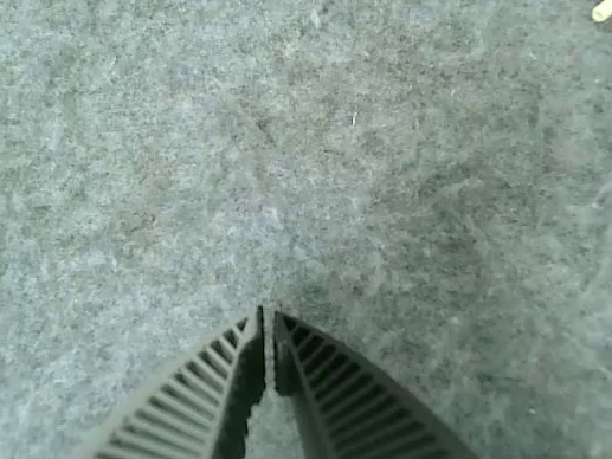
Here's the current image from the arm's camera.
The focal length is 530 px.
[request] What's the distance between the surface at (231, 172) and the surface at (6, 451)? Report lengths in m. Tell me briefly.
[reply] As the crow flies, the surface at (231, 172) to the surface at (6, 451) is 0.099 meters.
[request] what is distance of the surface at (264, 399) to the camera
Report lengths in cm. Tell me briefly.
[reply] Measured from the camera, the surface at (264, 399) is 14.5 centimeters away.
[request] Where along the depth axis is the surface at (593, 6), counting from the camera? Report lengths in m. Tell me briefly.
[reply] In camera coordinates, the surface at (593, 6) has a depth of 0.178 meters.
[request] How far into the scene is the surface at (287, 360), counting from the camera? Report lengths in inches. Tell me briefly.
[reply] The distance from the camera to the surface at (287, 360) is 4.5 inches.
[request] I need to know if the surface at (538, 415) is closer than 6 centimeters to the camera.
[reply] No.
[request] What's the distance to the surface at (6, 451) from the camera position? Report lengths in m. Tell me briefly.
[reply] The distance between the lens and the surface at (6, 451) is 0.144 meters.
